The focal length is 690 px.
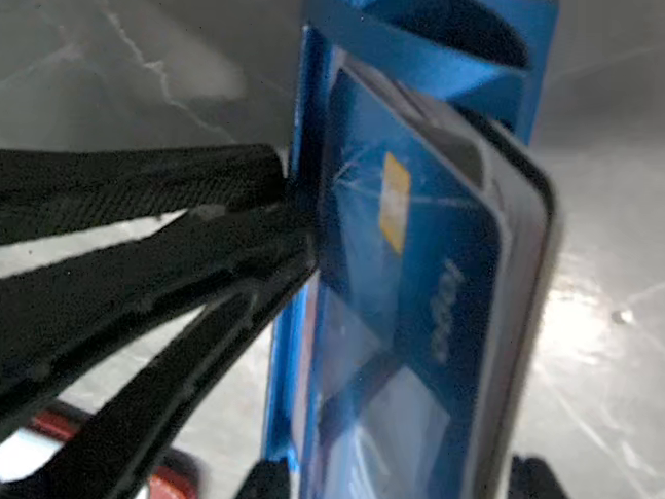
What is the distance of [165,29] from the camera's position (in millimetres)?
142

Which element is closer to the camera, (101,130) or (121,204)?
(121,204)

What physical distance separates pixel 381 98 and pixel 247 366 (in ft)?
0.317

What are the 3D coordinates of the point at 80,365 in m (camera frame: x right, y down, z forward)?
(-0.033, 0.013, 0.099)

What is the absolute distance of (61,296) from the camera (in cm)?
9.7

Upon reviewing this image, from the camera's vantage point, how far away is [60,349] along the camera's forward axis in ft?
0.308

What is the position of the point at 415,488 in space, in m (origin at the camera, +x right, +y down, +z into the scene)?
(0.011, 0.028, 0.097)

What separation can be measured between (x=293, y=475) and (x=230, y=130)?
0.065 metres

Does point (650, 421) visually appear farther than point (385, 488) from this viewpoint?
Yes

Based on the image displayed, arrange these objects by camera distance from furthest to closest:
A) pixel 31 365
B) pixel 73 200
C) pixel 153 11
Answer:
pixel 153 11 → pixel 73 200 → pixel 31 365

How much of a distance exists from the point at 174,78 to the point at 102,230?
1.73 inches

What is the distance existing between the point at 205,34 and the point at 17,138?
0.058m

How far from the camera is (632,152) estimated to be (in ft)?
0.398

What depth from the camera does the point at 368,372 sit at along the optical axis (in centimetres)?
10.7

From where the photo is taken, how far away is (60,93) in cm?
15.8

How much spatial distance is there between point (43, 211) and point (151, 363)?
0.099ft

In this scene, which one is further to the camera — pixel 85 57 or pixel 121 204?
pixel 85 57

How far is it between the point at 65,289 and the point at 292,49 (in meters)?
0.062

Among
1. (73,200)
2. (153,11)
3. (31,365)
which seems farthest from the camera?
(153,11)

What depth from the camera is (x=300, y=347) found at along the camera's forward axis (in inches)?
5.40

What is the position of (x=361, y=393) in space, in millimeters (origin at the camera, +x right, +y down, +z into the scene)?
(5, 19, 110)

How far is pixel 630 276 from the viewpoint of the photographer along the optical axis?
0.436ft

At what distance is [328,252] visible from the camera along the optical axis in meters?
0.117
